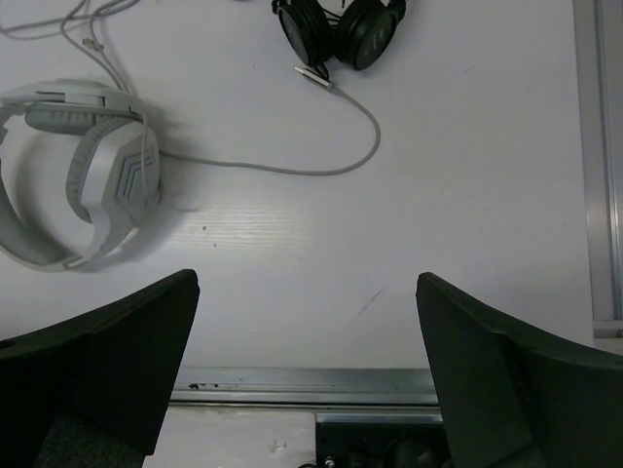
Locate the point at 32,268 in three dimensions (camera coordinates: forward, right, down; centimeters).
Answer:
(41.6, -31.7, 4.1)

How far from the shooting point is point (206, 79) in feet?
1.455

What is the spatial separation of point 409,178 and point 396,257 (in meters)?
0.086

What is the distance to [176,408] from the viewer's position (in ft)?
1.382

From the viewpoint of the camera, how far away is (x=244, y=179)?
1.421ft

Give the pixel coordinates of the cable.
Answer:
[293,172]

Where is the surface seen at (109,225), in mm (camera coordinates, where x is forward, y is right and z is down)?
(379, -210, -6)

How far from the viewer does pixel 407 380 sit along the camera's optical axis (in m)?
0.403

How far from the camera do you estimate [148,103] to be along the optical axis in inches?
17.71

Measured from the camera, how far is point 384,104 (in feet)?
1.380

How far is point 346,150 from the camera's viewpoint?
0.423 m

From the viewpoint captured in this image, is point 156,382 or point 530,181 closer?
point 156,382

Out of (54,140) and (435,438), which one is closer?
(435,438)

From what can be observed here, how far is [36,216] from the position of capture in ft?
1.503

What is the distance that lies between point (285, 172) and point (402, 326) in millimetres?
210

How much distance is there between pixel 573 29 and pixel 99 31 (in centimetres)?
54.5

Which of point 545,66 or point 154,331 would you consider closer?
point 154,331

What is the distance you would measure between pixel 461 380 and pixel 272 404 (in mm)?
358
